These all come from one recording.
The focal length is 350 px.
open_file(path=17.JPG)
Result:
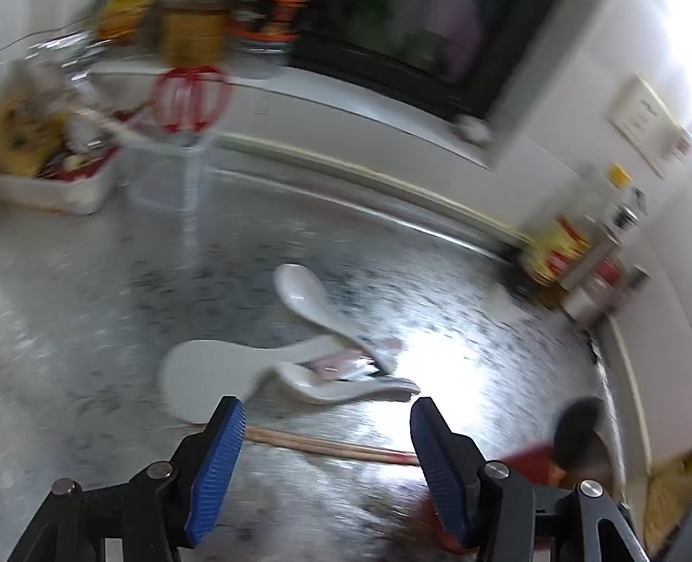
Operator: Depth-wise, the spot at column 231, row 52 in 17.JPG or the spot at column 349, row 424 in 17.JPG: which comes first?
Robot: spot at column 349, row 424 in 17.JPG
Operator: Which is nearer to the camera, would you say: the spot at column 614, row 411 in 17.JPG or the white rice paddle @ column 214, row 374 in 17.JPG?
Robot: white rice paddle @ column 214, row 374 in 17.JPG
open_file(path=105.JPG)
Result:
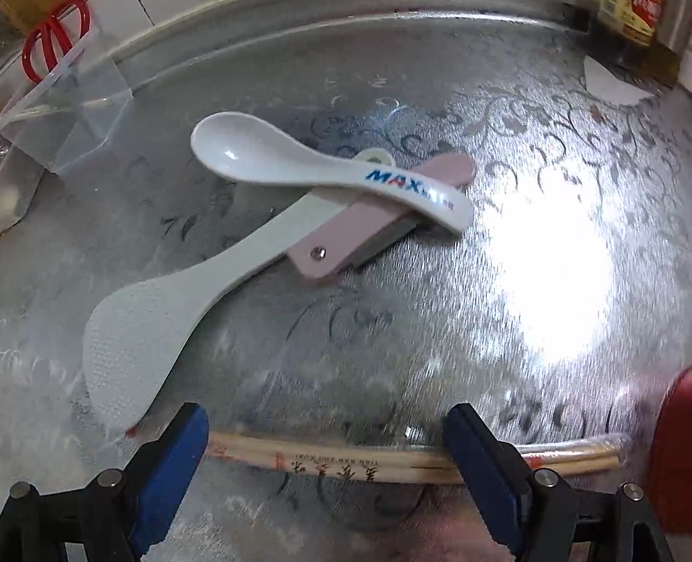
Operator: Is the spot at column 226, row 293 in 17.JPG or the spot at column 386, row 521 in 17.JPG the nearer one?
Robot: spot at column 386, row 521 in 17.JPG
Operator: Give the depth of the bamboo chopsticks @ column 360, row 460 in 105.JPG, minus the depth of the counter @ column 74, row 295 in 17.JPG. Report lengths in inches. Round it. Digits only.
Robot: -5
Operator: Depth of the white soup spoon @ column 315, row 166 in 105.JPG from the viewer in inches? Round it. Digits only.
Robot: 6
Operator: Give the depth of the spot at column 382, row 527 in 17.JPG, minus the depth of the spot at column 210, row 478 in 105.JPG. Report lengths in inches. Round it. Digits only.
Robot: 4
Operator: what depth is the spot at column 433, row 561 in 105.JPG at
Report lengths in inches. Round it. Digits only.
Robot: 4
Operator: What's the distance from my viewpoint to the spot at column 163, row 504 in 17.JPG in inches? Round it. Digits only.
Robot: 2
